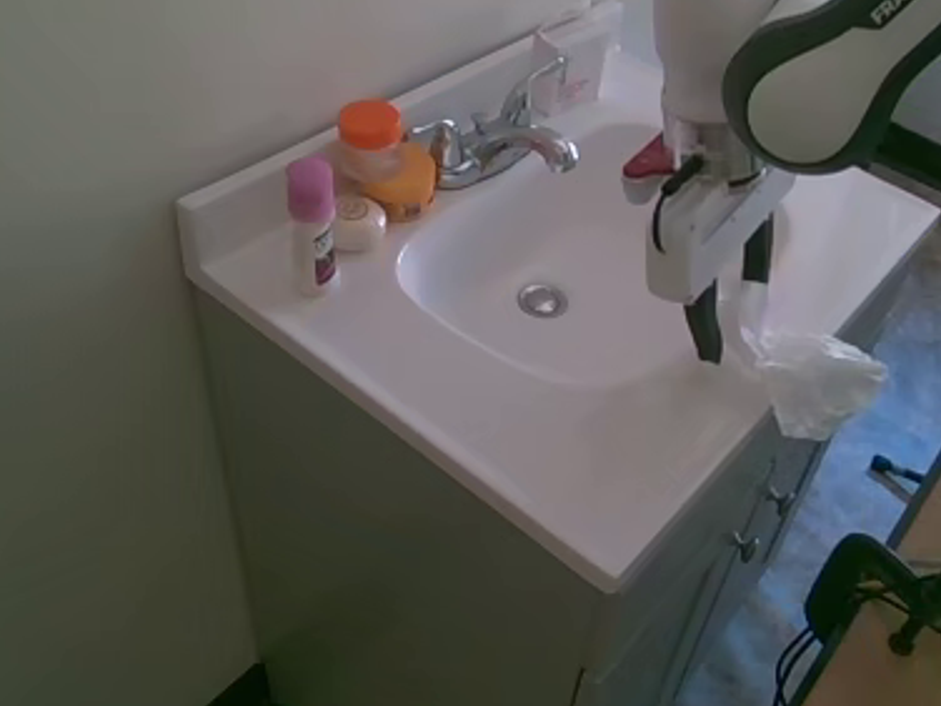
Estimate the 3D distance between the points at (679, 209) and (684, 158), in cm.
4.5
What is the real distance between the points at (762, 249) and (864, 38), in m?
0.315
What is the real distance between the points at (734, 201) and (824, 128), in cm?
19.2
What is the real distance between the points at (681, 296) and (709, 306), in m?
0.060
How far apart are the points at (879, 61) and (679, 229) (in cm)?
19.9
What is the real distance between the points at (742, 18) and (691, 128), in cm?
8.7
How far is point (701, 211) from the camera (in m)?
0.716
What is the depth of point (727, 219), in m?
0.756
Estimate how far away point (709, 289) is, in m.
0.778
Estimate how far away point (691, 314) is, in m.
0.802
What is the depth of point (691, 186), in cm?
72.5
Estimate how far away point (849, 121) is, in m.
0.573
